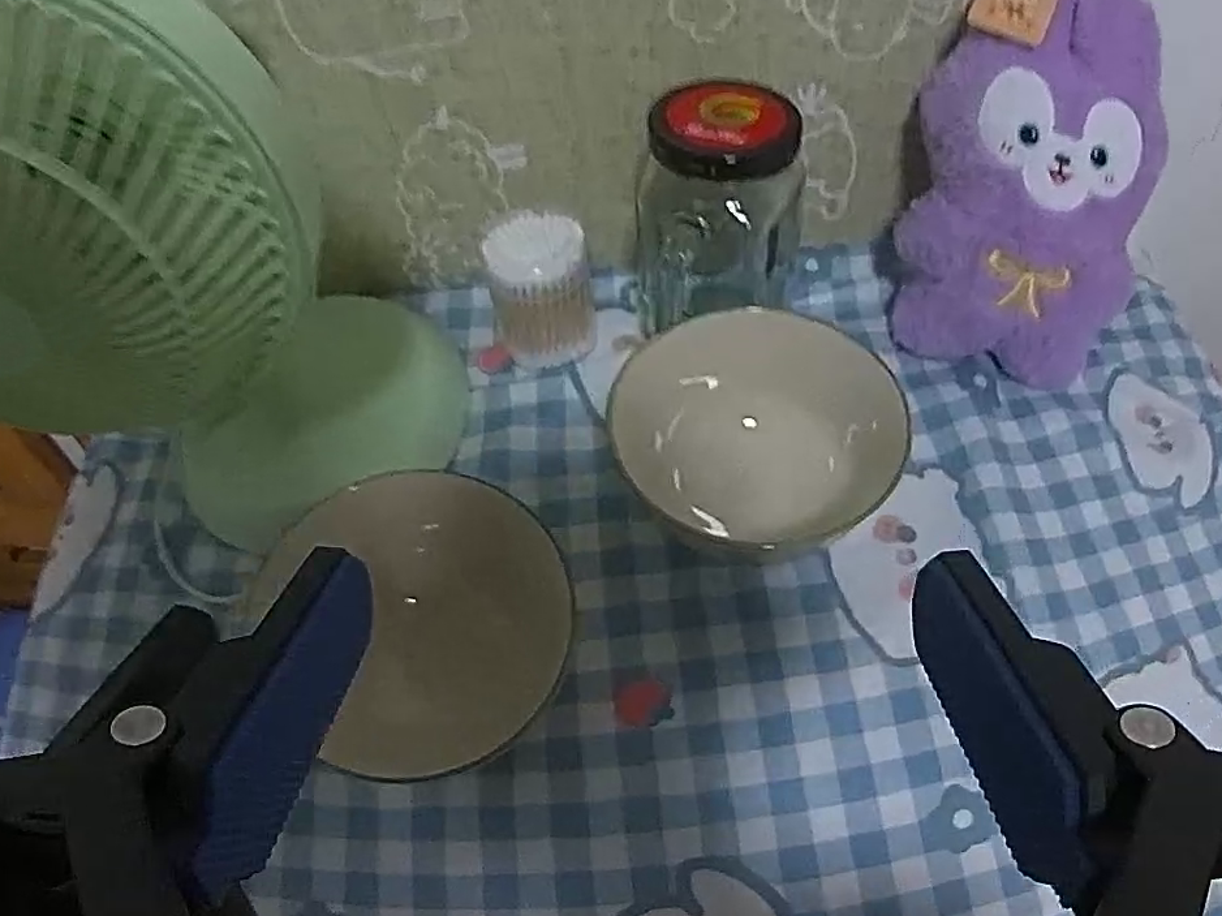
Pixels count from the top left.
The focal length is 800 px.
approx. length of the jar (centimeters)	11
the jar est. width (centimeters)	8
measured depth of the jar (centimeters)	35
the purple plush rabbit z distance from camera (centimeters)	36
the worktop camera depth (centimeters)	35
